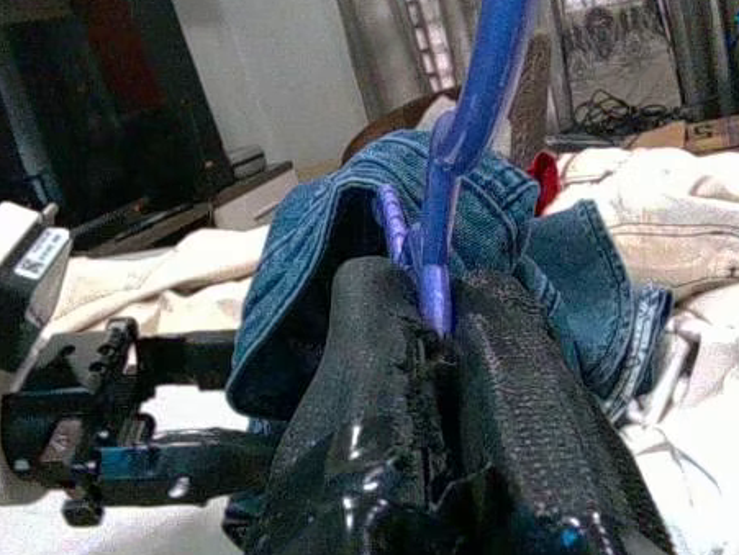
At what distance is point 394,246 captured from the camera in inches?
4.58

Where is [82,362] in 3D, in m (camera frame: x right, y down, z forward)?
(-0.120, 0.035, 0.279)

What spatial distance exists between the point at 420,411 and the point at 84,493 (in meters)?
0.233

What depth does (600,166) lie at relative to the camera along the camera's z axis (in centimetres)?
48.7

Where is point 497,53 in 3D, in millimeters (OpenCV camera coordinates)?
(13, -23, 65)

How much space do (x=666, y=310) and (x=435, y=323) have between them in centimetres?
34.8

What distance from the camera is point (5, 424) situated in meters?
0.257

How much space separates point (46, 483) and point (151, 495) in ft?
0.159

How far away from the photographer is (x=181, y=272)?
0.854m

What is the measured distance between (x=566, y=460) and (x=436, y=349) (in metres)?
0.021

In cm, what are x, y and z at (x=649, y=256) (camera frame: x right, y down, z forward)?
(16.9, -1.3, 39.5)

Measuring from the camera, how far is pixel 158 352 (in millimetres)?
309

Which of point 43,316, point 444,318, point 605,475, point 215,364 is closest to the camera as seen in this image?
point 605,475

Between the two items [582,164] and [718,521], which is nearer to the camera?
[718,521]

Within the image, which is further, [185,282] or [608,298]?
[185,282]

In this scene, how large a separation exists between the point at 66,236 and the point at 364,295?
20.8 cm

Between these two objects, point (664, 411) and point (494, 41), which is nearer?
point (494, 41)

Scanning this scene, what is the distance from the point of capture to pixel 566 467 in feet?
0.192

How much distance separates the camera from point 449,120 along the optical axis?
0.072 metres

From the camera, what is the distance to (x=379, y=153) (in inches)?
7.85

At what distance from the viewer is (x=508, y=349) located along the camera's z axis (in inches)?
2.77

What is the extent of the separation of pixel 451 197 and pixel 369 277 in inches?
0.62

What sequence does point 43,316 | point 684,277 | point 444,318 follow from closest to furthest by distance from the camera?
point 444,318 < point 43,316 < point 684,277
